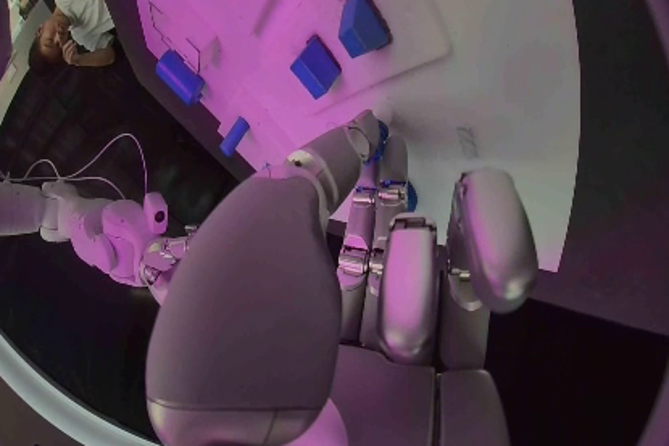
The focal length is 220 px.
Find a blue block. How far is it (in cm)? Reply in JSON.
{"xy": [315, 66], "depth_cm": 10.5}
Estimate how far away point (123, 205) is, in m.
0.28
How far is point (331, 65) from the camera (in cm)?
10.9
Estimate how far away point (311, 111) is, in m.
0.17
